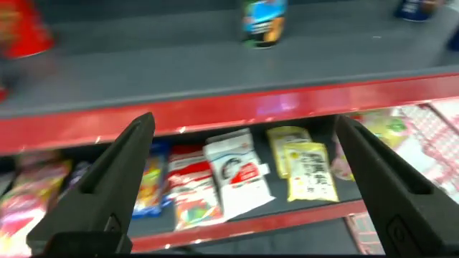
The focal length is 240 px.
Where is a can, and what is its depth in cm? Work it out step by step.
Pixel: (263, 11)
Edges: (243, 24), (283, 24)
Size in the image = 283 - 243 = 40 px
Real size ≈ 6.1 cm
Distance = focal length × real size / size in the image = 240 × 6.1 / 40 = 36.6 cm
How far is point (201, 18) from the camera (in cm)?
47.2
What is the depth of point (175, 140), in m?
0.75
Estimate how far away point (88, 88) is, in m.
0.31
